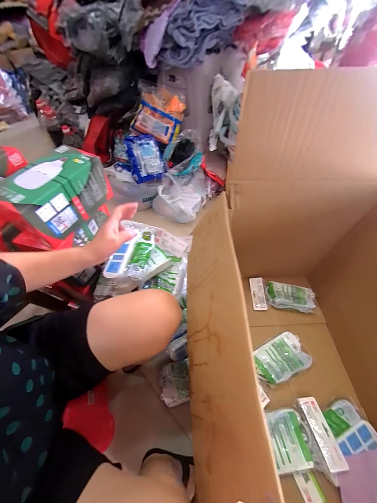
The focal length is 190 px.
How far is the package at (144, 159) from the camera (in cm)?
99.0
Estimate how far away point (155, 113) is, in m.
0.935
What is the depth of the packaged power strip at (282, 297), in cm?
82.0
